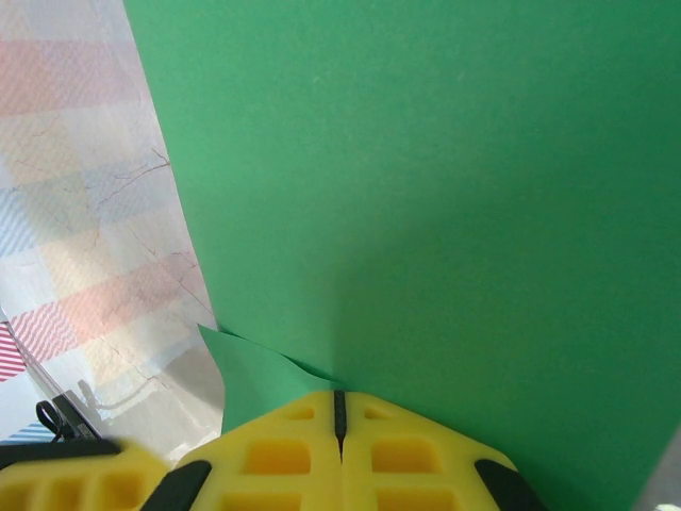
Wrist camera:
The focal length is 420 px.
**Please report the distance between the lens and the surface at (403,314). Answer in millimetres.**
74

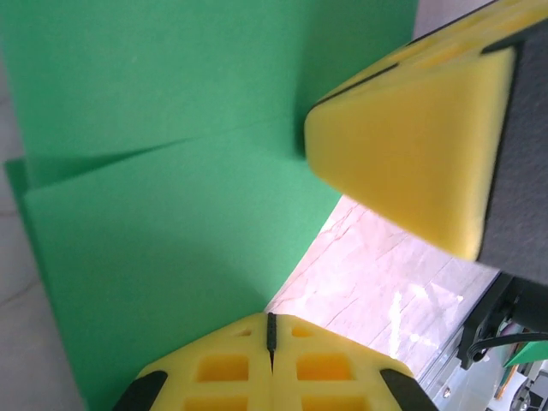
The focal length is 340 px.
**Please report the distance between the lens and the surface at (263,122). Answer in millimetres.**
70

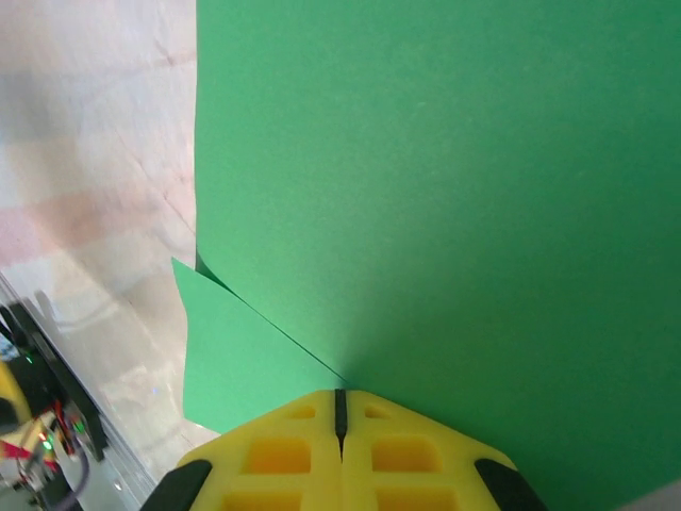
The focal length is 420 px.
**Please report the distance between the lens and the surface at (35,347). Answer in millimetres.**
391

